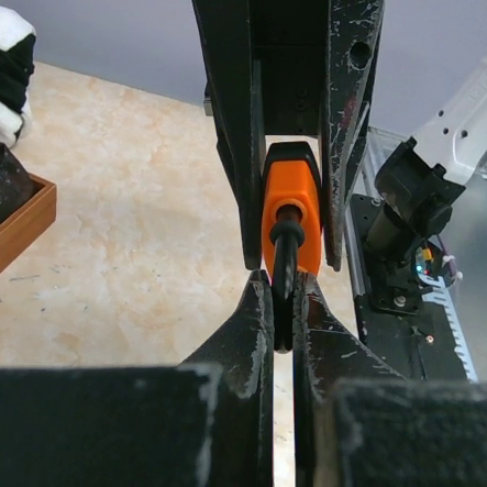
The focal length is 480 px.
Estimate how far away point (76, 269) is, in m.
0.45
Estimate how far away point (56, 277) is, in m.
0.44
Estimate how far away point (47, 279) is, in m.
0.43
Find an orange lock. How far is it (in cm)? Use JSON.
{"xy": [292, 190], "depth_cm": 15.5}
